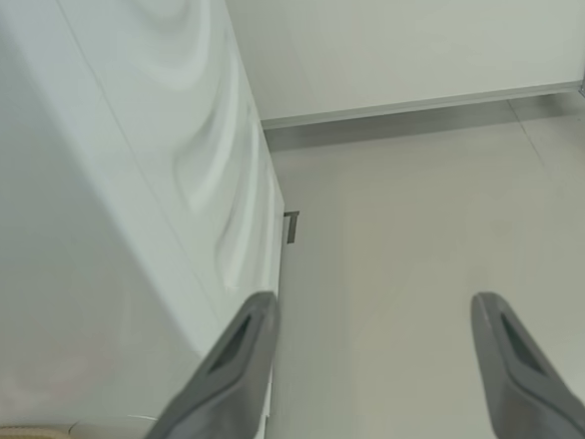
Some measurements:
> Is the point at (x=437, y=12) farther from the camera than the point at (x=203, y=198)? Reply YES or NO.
YES.
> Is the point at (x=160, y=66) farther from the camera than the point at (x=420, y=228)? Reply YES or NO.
NO.
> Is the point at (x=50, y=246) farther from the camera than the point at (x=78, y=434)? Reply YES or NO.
NO.
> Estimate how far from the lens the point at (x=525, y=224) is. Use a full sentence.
The point at (x=525, y=224) sits 723mm from the camera.
